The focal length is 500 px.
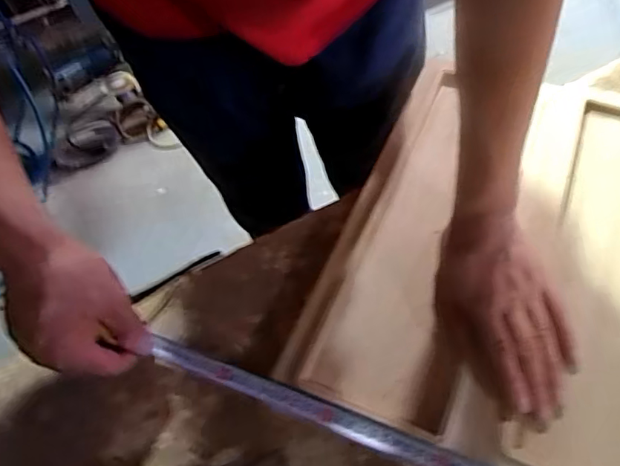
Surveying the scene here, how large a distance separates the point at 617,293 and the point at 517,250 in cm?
11.4

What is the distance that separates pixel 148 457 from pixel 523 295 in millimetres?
348

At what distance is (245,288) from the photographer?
536 mm

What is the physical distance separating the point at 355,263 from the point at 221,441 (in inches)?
7.58

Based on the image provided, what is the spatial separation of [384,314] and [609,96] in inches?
15.61

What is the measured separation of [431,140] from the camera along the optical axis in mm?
575

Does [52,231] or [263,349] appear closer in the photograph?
[52,231]

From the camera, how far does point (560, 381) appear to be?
16.53 inches

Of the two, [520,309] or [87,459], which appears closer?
[520,309]

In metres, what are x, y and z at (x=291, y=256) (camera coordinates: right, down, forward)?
(-0.015, 0.022, 0.545)

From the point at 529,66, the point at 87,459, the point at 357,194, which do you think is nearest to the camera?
the point at 529,66

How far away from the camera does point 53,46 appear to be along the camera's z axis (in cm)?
153.5

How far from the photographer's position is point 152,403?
0.49 meters

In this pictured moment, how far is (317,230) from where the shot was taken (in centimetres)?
55.5

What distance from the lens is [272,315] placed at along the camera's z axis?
0.51 metres

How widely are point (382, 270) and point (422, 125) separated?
19.0cm

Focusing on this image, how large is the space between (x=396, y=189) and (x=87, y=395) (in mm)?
346

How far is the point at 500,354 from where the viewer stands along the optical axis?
0.42 metres

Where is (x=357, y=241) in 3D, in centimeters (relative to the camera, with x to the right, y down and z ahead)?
(5.3, 0.7, 52.6)

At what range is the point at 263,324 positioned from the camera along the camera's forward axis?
510 mm

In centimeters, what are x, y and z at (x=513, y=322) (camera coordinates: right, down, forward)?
(18.0, 7.7, 43.0)

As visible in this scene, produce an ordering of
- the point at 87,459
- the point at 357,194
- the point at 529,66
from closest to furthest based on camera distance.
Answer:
the point at 529,66, the point at 87,459, the point at 357,194

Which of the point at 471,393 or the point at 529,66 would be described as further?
the point at 471,393
